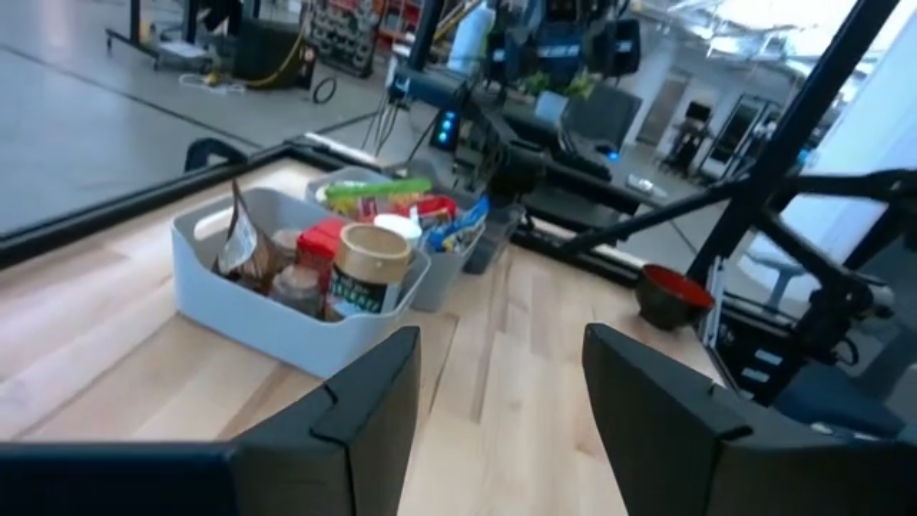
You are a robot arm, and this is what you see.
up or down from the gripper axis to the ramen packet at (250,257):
down
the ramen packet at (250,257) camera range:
0.37m
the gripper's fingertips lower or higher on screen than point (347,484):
higher
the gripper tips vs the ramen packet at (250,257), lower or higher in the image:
lower
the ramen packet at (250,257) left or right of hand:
left
